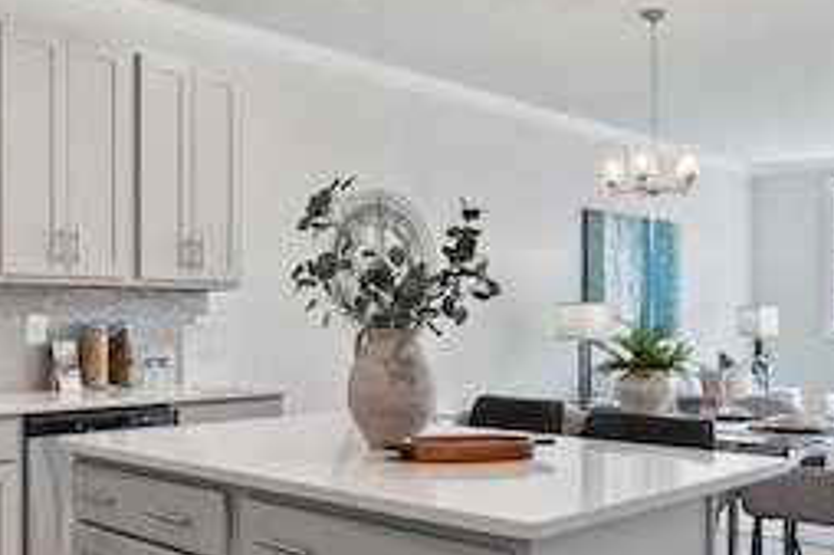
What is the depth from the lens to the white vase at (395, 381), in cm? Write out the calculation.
Edge pixels: (390, 328), (390, 449)
Real span parallel to the image plane ≈ 27.4 cm
Span in pixels = 449 − 328 = 121 px
Focal length ≈ 990 px
Depth = focal length × real span / span in pixels = 990 × 27.4 / 121 = 224.2 cm
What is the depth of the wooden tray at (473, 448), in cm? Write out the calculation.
Edge pixels: (395, 448), (534, 448)
Real span parallel to the image plane ≈ 30.1 cm
Span in pixels = 534 − 395 = 139 px
Depth = focal length × real span / span in pixels = 990 × 30.1 / 139 = 214.4 cm
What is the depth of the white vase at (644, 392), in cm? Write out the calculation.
Edge pixels: (611, 392), (677, 392)
Real span parallel to the image plane ≈ 30.8 cm
Span in pixels = 677 − 611 = 66 px
Depth = focal length × real span / span in pixels = 990 × 30.8 / 66 = 462.0 cm
